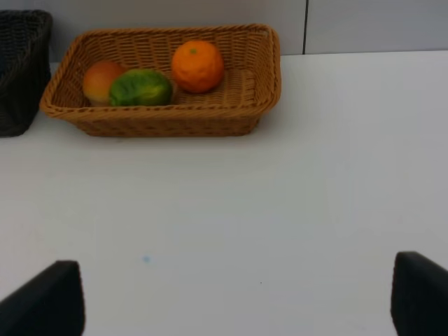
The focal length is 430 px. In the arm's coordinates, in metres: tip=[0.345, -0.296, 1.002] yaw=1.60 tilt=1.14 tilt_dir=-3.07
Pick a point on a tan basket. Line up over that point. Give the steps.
Tan basket: pixel (168, 115)
Where the gripper would land: below the image
Gap right in the image ~ -0.075 m
Gap up in the image ~ 0.322 m
Image right, in the arm's axes = (cos(yaw), sin(yaw)) = (cos(1.60), sin(1.60)) = (-0.029, 1.000)
Image up, in the arm's axes = (-sin(yaw), cos(yaw)) = (-1.000, -0.029)
Move = gap right * image right + gap up * image up = -0.075 * (-0.029, 1.000) + 0.322 * (-1.000, -0.029) = (-0.320, -0.084) m
Goal = tip + move = (0.345, -0.296) + (-0.320, -0.084) = (0.025, -0.380) m
Distance to move = sqrt((-0.320)**2 + (-0.084)**2) = 0.331 m
Lined up before moving (within 0.02 m)? 0.331 >= 0.02, so no
